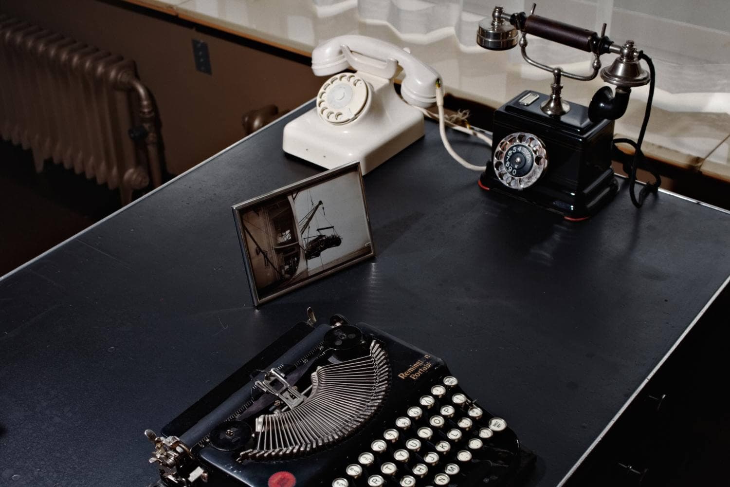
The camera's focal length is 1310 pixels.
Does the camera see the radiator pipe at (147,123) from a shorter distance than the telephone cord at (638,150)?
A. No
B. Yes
A. No
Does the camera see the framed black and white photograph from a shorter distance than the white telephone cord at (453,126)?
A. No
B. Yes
B. Yes
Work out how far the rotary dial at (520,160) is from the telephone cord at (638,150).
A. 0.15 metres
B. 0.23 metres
A. 0.15 metres
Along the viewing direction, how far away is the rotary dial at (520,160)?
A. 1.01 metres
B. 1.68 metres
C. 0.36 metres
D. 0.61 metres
B. 1.68 metres
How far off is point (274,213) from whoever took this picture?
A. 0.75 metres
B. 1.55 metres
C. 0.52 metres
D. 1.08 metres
B. 1.55 metres
